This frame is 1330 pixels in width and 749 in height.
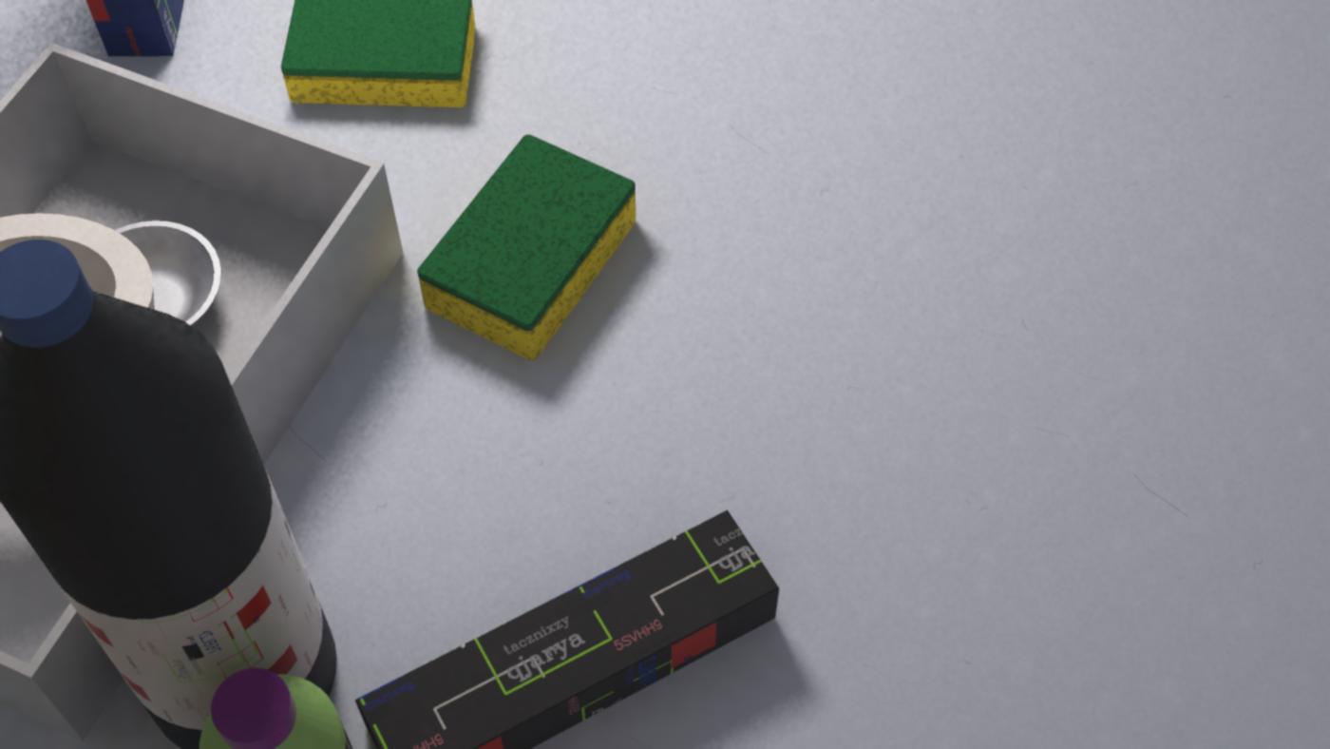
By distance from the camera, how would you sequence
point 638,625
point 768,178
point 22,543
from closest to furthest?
point 638,625
point 22,543
point 768,178

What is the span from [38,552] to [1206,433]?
0.555 m

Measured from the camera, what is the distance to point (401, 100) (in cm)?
95.9

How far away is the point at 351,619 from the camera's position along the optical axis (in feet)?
2.612

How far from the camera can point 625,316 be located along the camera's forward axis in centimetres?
88.8

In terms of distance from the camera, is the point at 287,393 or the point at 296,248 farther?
the point at 296,248

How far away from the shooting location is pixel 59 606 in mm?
796

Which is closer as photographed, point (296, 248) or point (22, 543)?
point (22, 543)

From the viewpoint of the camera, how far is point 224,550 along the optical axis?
618mm

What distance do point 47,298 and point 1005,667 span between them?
18.34 inches

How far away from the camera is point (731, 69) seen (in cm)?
98.1

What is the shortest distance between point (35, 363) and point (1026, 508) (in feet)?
1.586

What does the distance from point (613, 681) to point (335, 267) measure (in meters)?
0.251

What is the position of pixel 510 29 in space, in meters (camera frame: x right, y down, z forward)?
(-0.091, -0.203, 0.997)

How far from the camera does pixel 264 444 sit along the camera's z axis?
83.2 cm

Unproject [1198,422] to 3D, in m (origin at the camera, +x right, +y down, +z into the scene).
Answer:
(0.270, 0.024, 0.855)

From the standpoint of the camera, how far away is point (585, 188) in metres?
0.891
